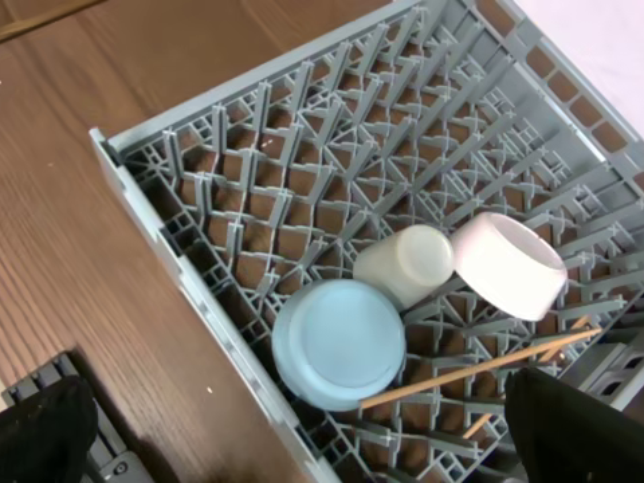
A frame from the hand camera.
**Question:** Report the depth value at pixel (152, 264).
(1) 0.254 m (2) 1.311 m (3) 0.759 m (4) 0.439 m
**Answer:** 4

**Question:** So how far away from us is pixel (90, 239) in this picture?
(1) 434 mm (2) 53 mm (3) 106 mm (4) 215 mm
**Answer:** 1

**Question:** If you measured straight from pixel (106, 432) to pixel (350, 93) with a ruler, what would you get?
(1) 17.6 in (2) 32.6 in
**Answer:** 1

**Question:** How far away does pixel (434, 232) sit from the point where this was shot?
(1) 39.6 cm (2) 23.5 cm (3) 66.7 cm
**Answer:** 1

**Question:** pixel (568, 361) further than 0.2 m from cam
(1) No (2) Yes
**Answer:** 2

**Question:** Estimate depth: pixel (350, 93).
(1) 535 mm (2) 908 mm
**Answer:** 1

